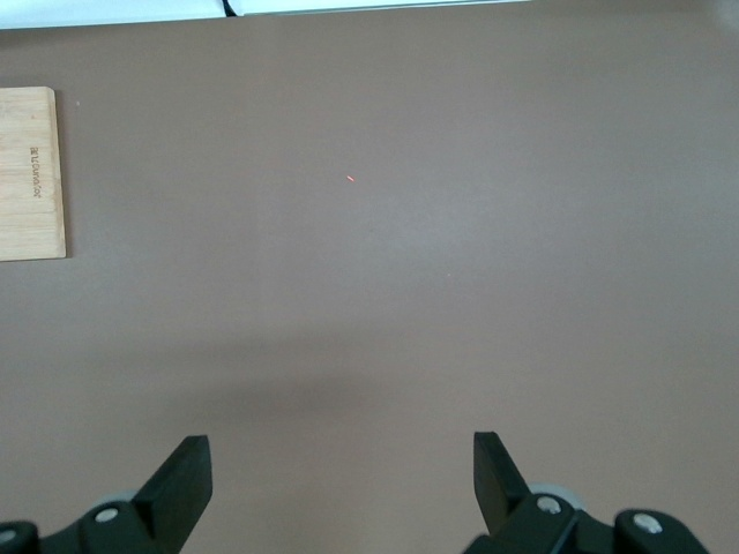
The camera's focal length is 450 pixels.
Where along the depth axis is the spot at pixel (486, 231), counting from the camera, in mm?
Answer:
636 millimeters
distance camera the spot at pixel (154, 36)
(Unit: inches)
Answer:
24.8 inches
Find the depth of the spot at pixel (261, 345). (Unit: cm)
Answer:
63.8 centimeters
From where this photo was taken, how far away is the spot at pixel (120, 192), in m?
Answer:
0.633 meters
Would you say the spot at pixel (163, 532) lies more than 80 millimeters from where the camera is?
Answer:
yes
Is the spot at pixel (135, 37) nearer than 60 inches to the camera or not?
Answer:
yes
